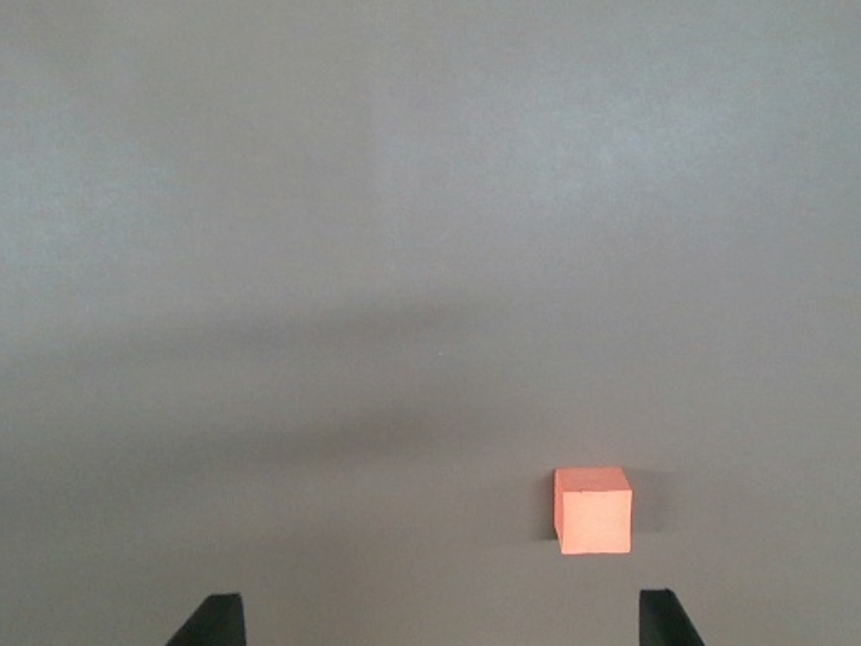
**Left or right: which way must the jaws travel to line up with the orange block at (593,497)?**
right

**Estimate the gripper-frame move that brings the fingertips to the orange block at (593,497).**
right by 0.108 m, down by 0.114 m, forward by 0.419 m

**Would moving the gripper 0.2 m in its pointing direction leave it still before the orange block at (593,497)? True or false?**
true

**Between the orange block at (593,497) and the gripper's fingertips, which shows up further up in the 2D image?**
the orange block at (593,497)

